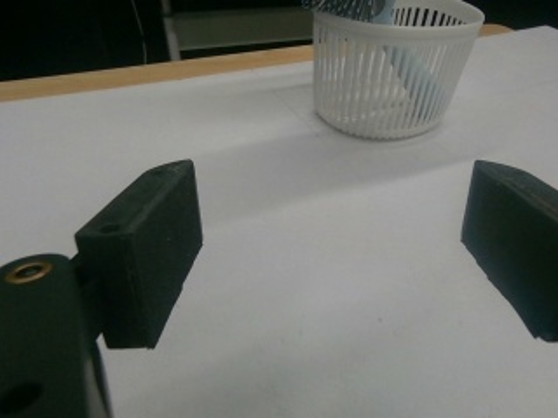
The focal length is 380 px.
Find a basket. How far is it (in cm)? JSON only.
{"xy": [386, 65], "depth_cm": 27.7}
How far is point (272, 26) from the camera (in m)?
1.728
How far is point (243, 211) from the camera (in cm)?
24.8
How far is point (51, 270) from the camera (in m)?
0.068
